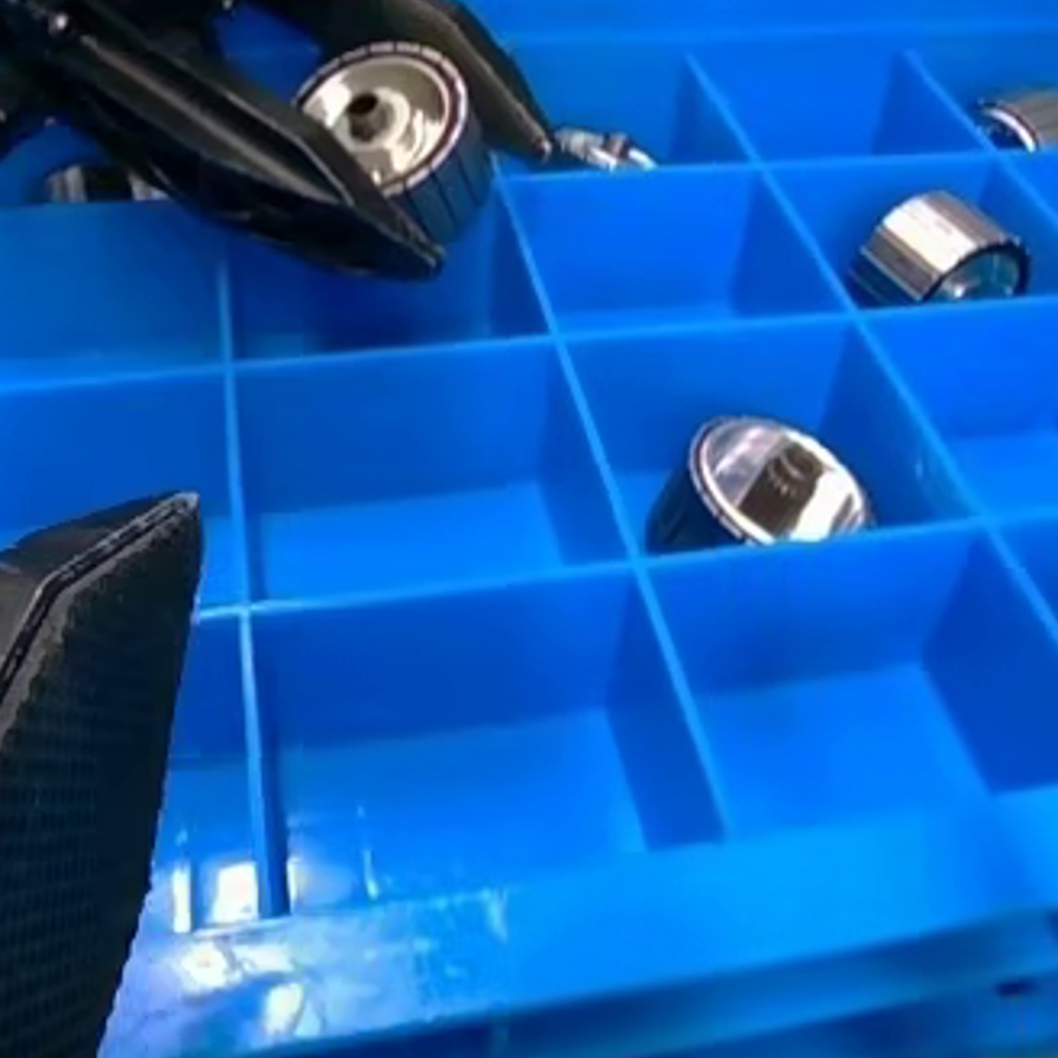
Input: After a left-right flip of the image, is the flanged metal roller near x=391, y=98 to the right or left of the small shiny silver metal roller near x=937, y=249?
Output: Right
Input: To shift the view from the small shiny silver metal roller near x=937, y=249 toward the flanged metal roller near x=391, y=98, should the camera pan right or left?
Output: Left
